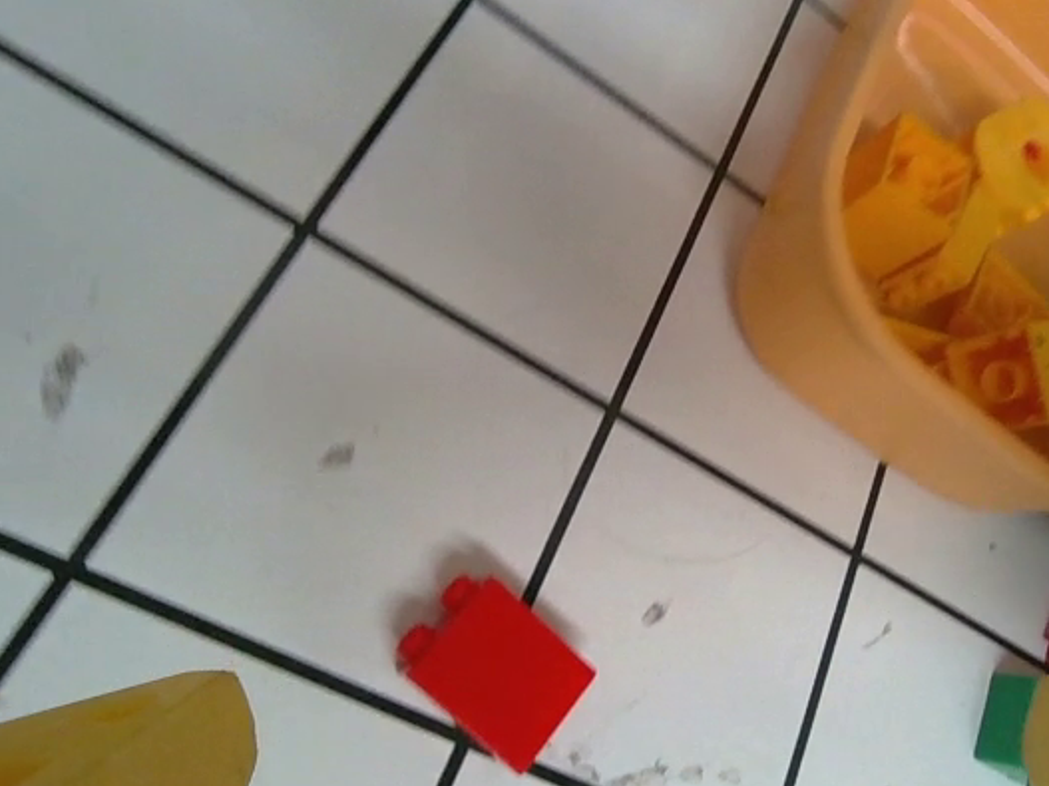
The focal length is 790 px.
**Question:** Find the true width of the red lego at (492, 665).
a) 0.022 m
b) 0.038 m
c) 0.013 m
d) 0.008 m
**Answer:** b

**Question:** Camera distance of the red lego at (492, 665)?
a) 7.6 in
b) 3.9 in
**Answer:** a

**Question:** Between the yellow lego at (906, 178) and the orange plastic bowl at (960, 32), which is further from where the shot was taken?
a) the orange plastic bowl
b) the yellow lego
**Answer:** a

